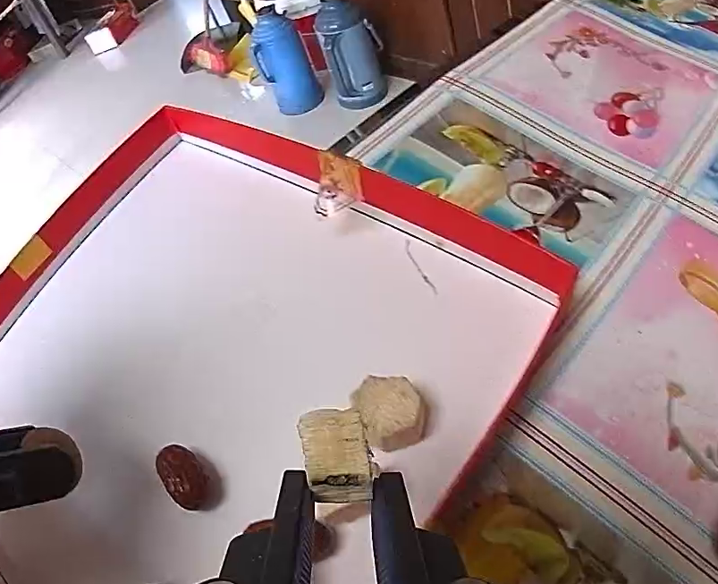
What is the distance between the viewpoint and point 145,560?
0.190m

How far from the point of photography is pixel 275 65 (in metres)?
1.587

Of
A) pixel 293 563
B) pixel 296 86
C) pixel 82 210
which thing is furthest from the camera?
pixel 296 86

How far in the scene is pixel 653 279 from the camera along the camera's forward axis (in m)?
0.223

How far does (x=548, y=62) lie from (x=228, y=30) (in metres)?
2.119

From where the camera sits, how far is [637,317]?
21.5cm

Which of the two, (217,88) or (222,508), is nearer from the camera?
(222,508)

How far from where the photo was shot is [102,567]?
0.624ft

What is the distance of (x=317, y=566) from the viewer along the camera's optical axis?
0.180 metres

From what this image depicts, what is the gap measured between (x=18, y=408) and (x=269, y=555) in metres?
0.231

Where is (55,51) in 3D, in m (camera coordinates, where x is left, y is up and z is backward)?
(1.961, 1.644, -2.992)

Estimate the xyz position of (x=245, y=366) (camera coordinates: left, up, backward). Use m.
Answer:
(0.049, -0.032, -0.233)

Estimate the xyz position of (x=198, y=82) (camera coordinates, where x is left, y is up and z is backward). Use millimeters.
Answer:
(654, 886, -2118)

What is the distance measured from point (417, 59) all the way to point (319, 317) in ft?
5.089

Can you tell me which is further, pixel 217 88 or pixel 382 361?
pixel 217 88

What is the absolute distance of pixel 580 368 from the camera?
0.684 ft

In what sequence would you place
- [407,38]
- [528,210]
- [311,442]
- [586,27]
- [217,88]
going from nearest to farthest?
1. [311,442]
2. [528,210]
3. [586,27]
4. [407,38]
5. [217,88]

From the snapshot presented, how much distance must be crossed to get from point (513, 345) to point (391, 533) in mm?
139

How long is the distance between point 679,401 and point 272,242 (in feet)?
0.653

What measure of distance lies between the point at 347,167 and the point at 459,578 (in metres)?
0.199

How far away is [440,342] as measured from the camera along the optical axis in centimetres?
22.3

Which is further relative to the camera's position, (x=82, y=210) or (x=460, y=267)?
(x=82, y=210)

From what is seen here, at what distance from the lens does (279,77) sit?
1.628 meters
